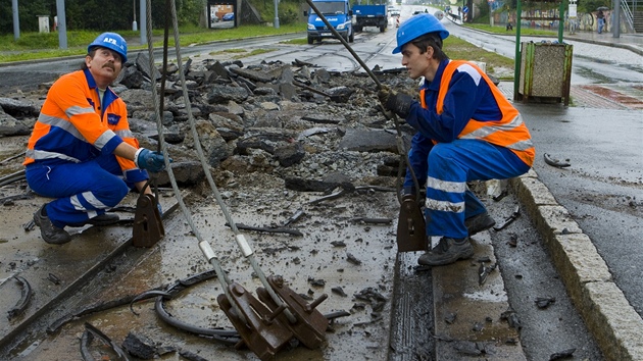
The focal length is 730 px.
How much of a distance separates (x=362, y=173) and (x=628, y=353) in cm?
423

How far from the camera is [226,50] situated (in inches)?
1176

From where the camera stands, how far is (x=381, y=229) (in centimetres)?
551

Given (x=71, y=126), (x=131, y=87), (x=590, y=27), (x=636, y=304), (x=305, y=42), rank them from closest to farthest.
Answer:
(x=636, y=304) < (x=71, y=126) < (x=131, y=87) < (x=305, y=42) < (x=590, y=27)

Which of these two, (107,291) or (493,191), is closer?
(107,291)

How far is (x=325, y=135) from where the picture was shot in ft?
29.9

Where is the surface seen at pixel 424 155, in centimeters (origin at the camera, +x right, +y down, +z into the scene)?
(71, -17, 509)

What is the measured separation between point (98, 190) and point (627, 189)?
4.49m

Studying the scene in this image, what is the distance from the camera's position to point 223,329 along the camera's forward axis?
3.75 meters

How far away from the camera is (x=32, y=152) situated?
4961 millimetres

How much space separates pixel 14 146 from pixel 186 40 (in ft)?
113

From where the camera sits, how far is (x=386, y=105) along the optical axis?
14.8 ft

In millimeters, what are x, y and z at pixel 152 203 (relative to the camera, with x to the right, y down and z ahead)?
(-1112, 151, 4812)

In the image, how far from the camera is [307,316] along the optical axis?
3.52 metres

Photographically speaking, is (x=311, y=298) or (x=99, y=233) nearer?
(x=311, y=298)

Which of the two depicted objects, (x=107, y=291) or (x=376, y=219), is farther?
(x=376, y=219)

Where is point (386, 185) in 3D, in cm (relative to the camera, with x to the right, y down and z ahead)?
(60, 4, 679)

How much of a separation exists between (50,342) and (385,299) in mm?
1794

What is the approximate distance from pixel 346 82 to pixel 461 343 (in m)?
12.6

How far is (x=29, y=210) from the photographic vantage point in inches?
229

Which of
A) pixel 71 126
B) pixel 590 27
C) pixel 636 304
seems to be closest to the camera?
pixel 636 304

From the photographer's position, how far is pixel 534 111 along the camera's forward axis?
459 inches

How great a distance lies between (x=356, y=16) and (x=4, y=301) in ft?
204
